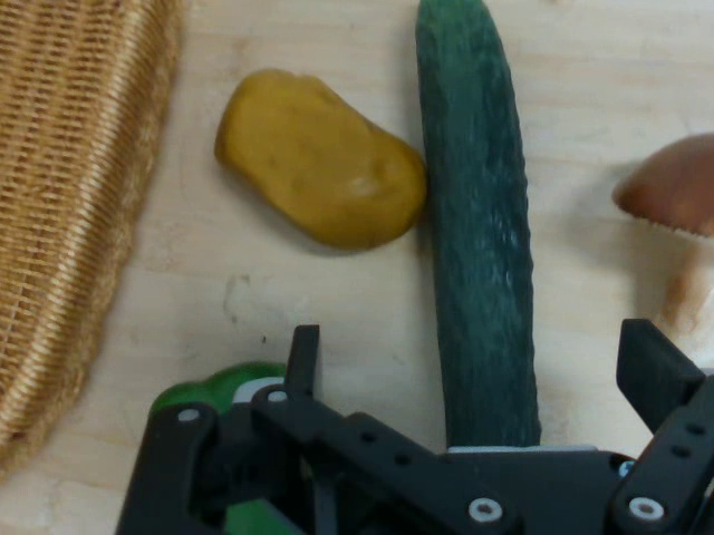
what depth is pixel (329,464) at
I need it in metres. Its depth is about 0.115 m.
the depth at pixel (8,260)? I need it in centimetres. Roughly 31.4 cm.
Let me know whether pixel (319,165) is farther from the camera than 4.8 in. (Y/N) Y
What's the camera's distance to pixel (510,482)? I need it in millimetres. Pixel (510,482) sits about 110 mm away.
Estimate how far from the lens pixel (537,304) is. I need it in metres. It's about 0.276 m away.
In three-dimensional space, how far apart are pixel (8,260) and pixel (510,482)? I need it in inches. I'd say 11.0 in.
